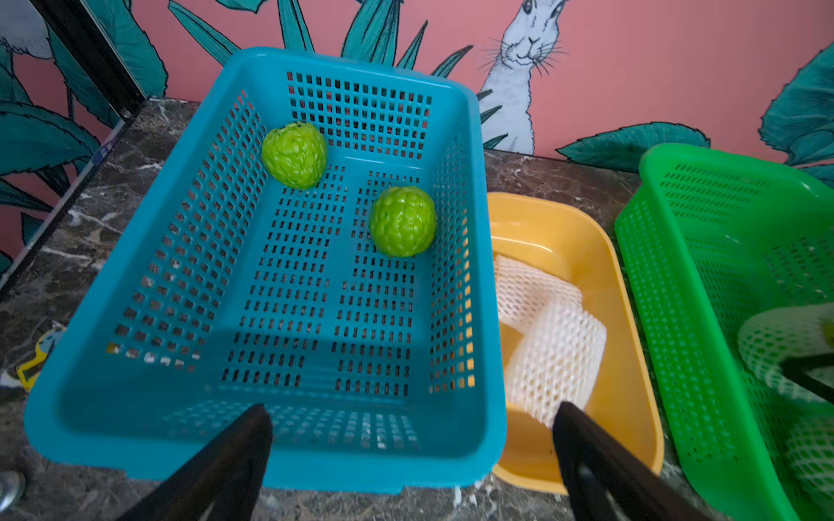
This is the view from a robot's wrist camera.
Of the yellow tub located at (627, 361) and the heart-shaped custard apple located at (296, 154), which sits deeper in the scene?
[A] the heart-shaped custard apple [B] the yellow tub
[A]
